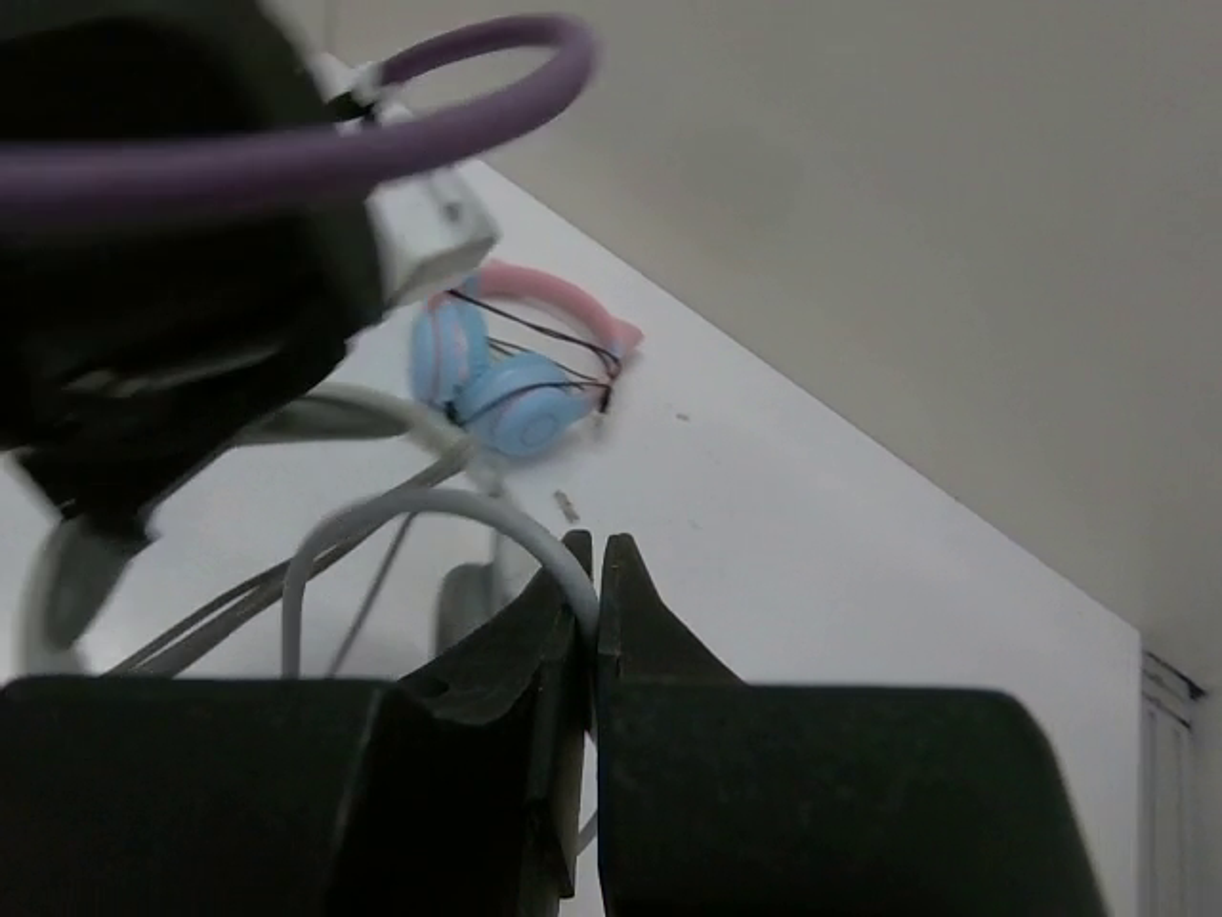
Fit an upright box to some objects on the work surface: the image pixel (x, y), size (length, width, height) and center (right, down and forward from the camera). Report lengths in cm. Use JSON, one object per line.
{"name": "blue and pink headphones", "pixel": [516, 402], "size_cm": [21.1, 16.1, 7.6], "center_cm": [-7.1, -9.3, 63.9]}

